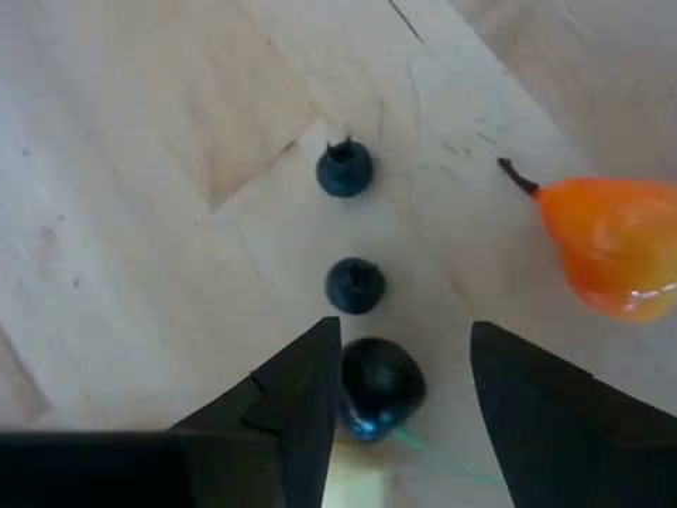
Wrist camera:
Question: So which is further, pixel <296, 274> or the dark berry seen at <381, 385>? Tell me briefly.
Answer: Probably pixel <296, 274>.

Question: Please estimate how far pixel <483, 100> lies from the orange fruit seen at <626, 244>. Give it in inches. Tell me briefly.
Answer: 2.1 in or so.

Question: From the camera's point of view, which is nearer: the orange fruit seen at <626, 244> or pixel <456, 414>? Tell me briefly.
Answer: Closer: the orange fruit seen at <626, 244>

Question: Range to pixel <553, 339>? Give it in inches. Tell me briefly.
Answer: About 4.4 in from the camera.

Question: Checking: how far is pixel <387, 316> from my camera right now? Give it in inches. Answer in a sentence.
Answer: Its depth is about 4.9 in.

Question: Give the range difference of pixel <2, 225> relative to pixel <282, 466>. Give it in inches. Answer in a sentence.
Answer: It's 4.0 in deeper.

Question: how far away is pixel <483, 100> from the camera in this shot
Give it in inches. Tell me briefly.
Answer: Estimated at 4.6 in.

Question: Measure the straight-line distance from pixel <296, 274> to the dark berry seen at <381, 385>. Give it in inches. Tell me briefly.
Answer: Around 1.6 in, point to point.

